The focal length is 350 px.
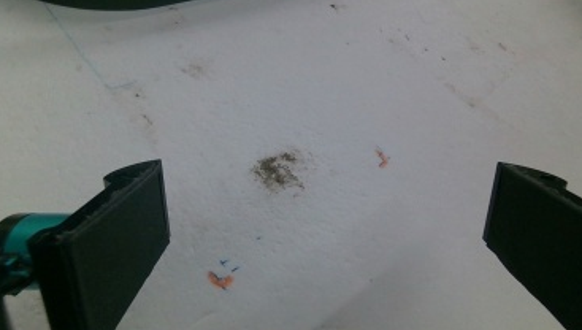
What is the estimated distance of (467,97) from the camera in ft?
0.741

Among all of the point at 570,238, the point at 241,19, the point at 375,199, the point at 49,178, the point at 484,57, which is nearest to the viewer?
the point at 570,238

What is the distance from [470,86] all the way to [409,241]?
13.9cm

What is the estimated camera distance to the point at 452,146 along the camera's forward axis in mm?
195

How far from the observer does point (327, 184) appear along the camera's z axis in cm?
16.1

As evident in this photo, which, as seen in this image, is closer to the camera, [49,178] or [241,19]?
[49,178]

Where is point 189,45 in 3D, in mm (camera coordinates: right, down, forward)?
(-57, -67, 192)

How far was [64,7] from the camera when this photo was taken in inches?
7.32

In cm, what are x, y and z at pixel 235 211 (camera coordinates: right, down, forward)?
(-2.3, 1.9, 14.2)

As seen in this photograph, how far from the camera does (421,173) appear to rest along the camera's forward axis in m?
0.178

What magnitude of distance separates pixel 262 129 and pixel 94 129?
7.4cm

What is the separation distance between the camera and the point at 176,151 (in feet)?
0.495

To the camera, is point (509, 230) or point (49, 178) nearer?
point (509, 230)

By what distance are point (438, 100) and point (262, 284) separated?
0.526 feet

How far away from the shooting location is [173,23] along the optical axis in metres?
0.199

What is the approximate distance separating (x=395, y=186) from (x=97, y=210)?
13.6 centimetres

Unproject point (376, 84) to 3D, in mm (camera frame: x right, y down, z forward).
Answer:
(53, -49, 211)

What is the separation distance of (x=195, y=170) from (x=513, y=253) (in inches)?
4.59

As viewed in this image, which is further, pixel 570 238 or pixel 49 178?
pixel 49 178

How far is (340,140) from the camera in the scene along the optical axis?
177mm

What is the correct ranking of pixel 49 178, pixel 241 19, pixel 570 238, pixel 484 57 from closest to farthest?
pixel 570 238
pixel 49 178
pixel 241 19
pixel 484 57

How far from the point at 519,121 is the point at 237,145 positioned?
0.617 ft

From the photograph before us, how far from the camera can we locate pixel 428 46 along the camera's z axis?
251 mm
